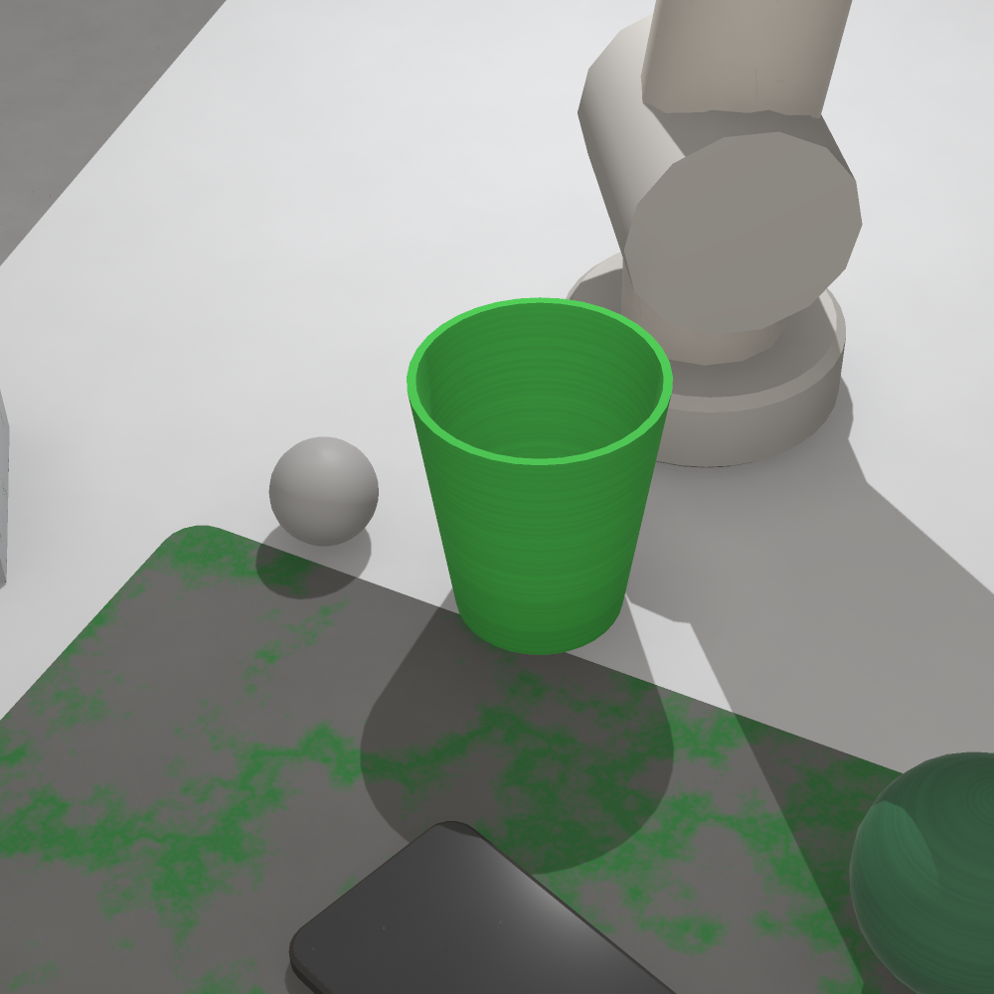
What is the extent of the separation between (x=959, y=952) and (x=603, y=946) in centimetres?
10.6

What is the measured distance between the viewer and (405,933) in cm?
56.9

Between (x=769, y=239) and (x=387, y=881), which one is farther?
(x=769, y=239)

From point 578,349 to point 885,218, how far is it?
26.0 cm

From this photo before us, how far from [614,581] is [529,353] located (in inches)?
3.31

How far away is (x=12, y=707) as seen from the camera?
2.126 ft

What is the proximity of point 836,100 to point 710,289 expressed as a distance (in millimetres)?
289

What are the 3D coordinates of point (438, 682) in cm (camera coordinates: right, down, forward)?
(-2.0, 6.3, 65.4)

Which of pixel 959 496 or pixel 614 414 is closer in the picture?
pixel 614 414

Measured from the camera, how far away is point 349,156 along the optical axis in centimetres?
90.0

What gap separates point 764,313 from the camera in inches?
27.31

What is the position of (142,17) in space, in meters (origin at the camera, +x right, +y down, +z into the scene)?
(-0.474, -0.642, 2.556)

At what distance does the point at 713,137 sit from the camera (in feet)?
2.110

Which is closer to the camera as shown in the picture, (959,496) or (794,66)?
(794,66)

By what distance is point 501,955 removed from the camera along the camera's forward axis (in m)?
0.563

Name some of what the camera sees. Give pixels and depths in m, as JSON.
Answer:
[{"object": "cup", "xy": [544, 515], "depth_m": 0.604}]

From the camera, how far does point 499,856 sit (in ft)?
1.933

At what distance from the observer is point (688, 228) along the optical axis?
2.176 ft
